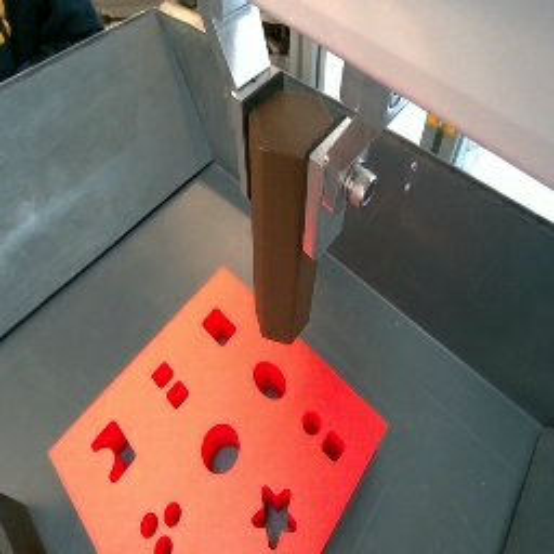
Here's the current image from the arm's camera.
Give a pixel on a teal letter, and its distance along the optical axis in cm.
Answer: This image doesn't seem to have a teal letter in it.
